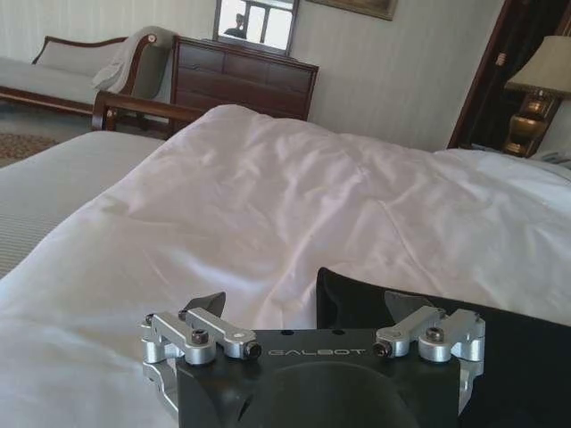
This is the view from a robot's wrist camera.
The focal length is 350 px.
Input: Which one is more in the foreground, the spot at pixel (521,151) or the spot at pixel (182,81)? Format: JSON
Output: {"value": "spot at pixel (521,151)"}
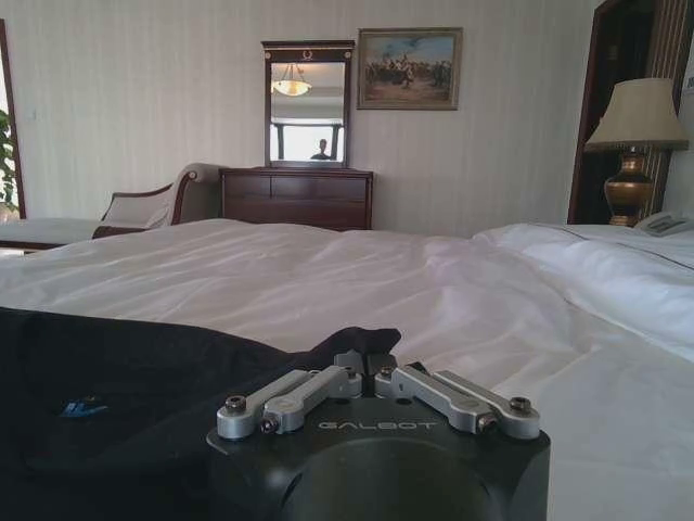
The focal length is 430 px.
Input: Which one is more in the foreground, the spot at pixel (544,236) or the spot at pixel (670,494)? Format: JSON
Output: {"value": "spot at pixel (670,494)"}
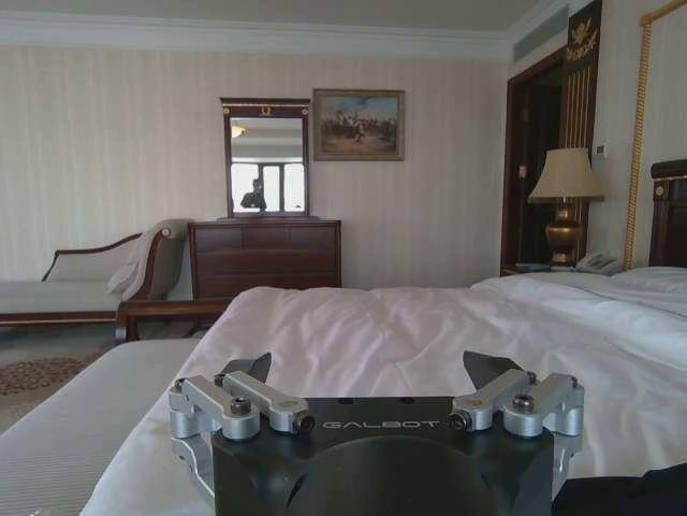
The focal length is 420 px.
Input: Which one is more in the foreground, the spot at pixel (417,328) or the spot at pixel (490,90)? Format: JSON
Output: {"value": "spot at pixel (417,328)"}
